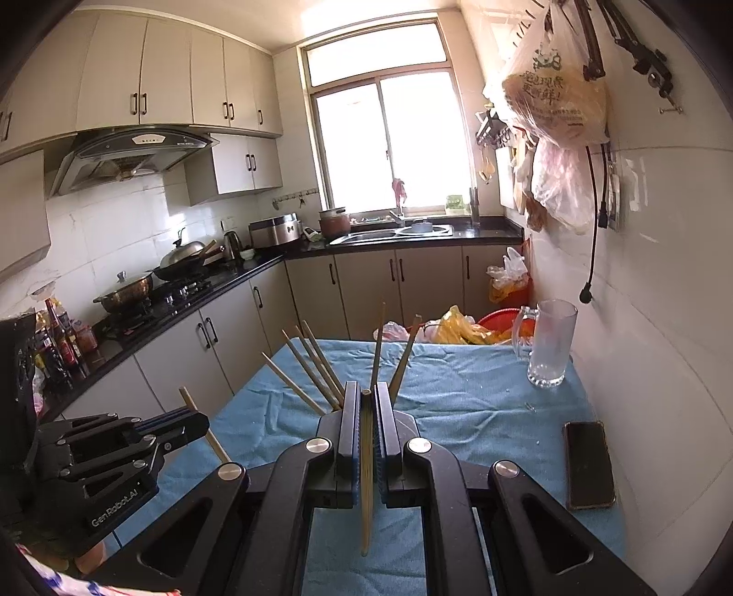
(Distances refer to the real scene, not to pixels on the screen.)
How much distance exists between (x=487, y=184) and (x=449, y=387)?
1.63 meters

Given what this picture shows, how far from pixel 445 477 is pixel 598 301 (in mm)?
721

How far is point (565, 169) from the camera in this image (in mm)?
482

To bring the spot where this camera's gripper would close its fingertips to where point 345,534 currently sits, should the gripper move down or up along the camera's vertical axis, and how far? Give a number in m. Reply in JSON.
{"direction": "down", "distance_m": 0.234}

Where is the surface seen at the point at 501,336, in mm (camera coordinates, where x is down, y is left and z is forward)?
(68, -498, 913)

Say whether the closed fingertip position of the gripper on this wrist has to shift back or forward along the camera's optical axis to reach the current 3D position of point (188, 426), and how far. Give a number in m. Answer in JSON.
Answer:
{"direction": "forward", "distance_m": 0.019}

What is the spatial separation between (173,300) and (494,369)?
133.4 cm

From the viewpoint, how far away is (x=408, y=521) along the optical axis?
28.1 centimetres

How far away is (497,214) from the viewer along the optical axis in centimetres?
166.9

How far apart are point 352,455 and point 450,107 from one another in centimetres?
223.3

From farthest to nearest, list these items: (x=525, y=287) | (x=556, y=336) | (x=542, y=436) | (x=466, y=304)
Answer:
(x=466, y=304) > (x=525, y=287) > (x=556, y=336) > (x=542, y=436)

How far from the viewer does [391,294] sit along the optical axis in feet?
5.38

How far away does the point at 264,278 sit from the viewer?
1.57 meters

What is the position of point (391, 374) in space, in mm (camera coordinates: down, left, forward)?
(118, -63, 571)

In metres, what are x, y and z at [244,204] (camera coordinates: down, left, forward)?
(-0.941, 0.972, 2.072)

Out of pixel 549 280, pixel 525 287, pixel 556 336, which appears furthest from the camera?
pixel 525 287

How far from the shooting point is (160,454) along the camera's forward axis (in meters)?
0.12

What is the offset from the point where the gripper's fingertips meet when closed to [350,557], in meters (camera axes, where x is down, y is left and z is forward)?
(0.247, 0.014, 0.112)

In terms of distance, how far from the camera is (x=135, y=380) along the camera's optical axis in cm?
78.6

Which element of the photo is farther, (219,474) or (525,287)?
(525,287)

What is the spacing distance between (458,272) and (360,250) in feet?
1.85

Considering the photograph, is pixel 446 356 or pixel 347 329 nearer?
pixel 446 356

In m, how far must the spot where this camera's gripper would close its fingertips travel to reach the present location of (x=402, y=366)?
0.21

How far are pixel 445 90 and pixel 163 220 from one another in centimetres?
213.4

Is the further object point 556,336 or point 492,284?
point 492,284

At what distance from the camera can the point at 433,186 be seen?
6.128ft

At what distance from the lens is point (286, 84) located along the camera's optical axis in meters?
1.66
